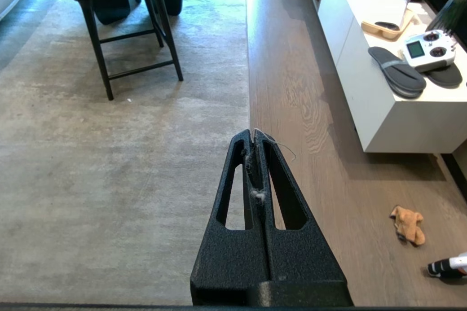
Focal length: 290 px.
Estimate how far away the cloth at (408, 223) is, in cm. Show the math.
True size: about 12.0 cm
Edges: (403, 240), (413, 211)
Size in the image = sqrt((413 - 403)^2 + (240 - 211)^2) = 31 px
Depth = focal length * true size / size in the image = 290 * 12.0 / 31 = 112.3 cm
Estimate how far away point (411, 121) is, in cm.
108.3
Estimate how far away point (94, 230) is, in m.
1.14
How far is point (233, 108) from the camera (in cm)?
153.9
